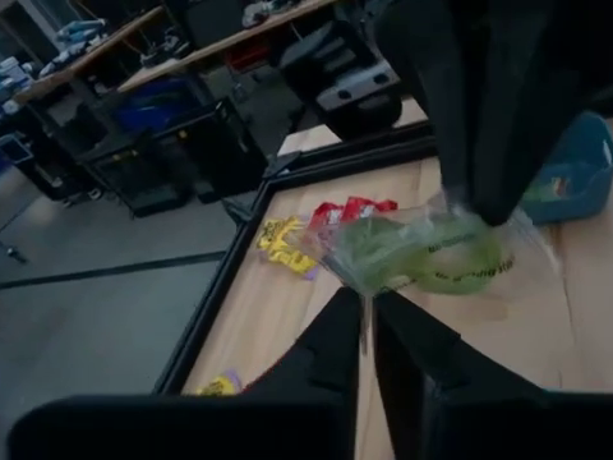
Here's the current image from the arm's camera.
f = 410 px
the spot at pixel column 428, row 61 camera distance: 13.0 centimetres.
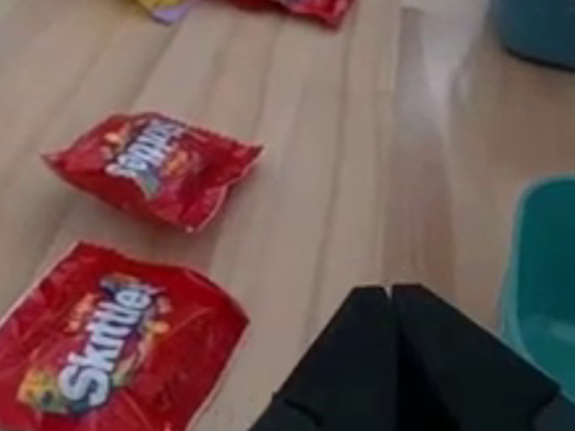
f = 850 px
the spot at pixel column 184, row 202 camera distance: 30.4 centimetres.
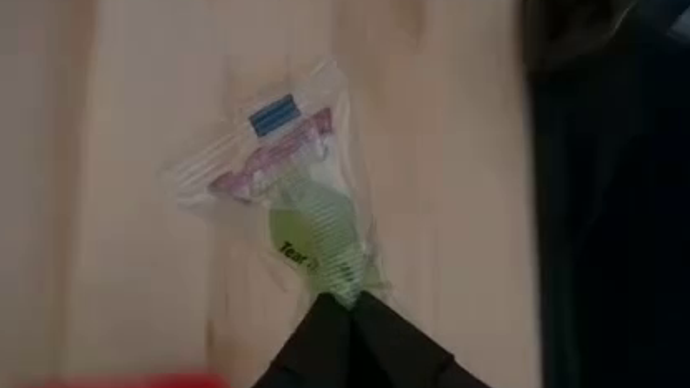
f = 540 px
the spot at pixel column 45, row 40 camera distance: 17.5 centimetres.
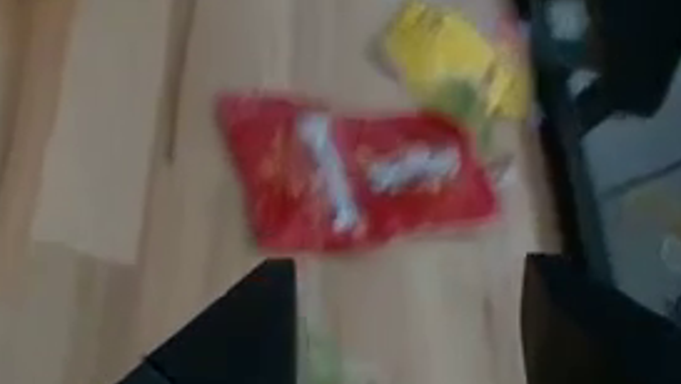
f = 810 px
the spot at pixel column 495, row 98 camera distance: 49.2 centimetres.
